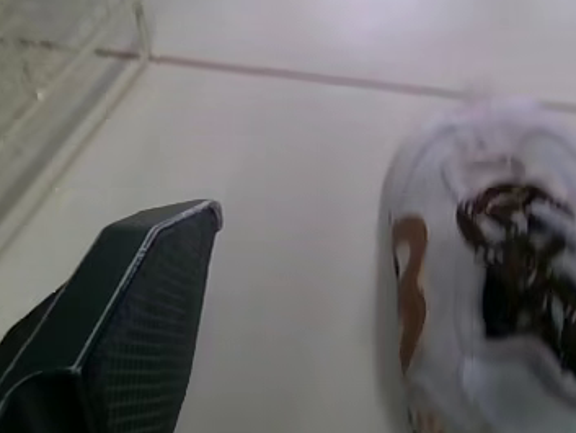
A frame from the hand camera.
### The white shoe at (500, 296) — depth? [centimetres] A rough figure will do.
approx. 15 cm

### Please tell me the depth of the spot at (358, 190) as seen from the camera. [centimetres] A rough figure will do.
approx. 23 cm

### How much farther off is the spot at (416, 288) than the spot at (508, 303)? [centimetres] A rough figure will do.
approx. 3 cm

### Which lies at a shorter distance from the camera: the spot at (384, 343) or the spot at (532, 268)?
the spot at (532, 268)

